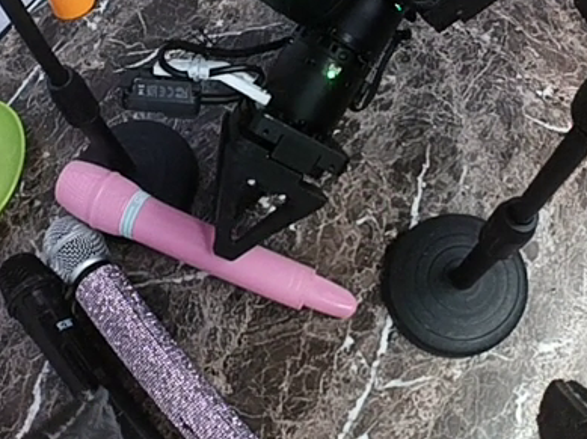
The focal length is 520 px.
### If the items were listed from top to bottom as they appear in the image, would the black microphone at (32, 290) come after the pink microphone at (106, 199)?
yes

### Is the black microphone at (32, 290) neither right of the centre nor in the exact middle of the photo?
yes

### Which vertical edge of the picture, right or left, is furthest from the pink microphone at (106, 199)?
right

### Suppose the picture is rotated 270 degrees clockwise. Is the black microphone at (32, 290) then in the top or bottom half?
bottom

